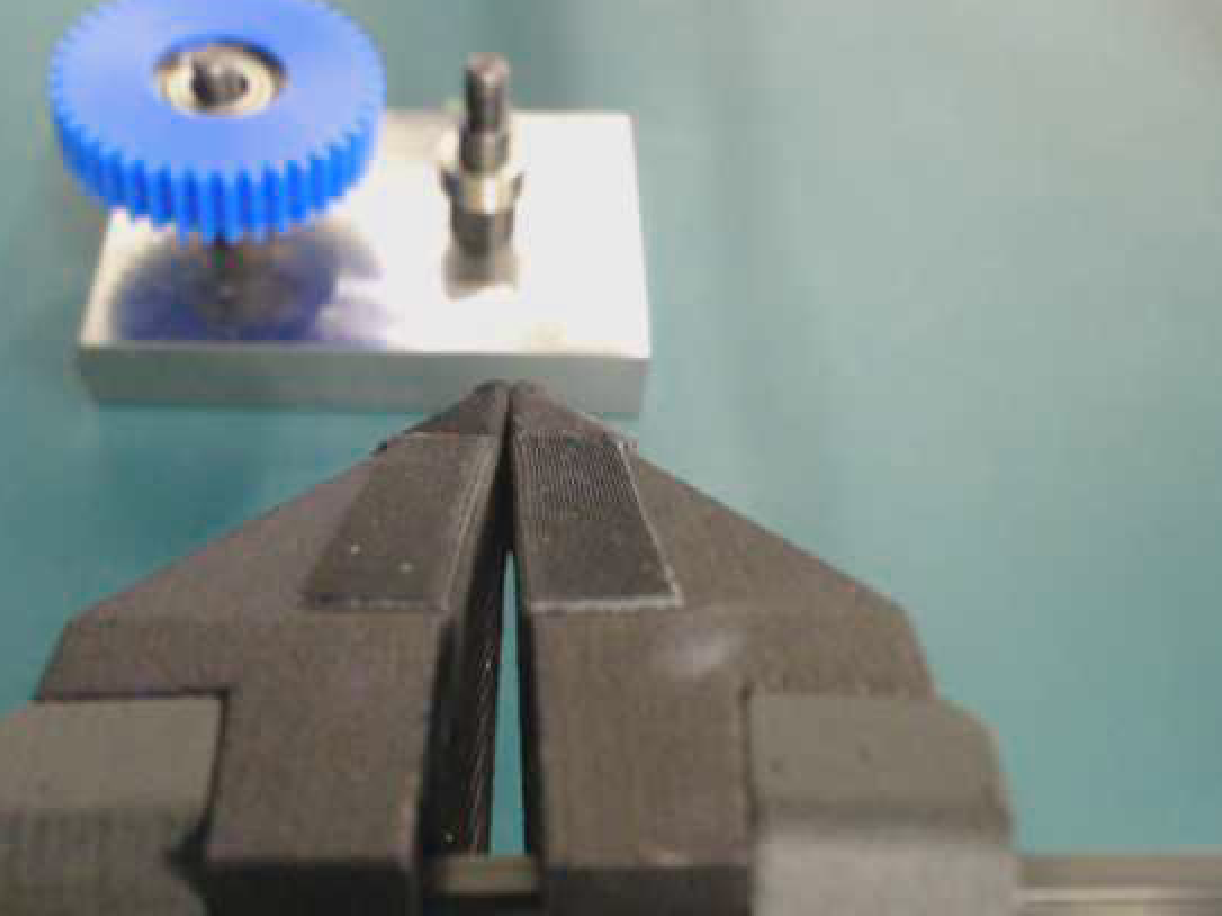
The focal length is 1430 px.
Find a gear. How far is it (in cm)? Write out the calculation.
Location: (214, 100)
Edge pixels: (52, 110), (379, 110)
Size in the image = 379 - 52 = 327 px
True size: about 8.1 cm
Distance from the camera = focal length * true size / size in the image = 1430 * 8.1 / 327 = 35.4 cm
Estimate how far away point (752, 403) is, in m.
0.405
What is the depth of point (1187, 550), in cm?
37.7
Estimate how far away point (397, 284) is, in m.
0.396
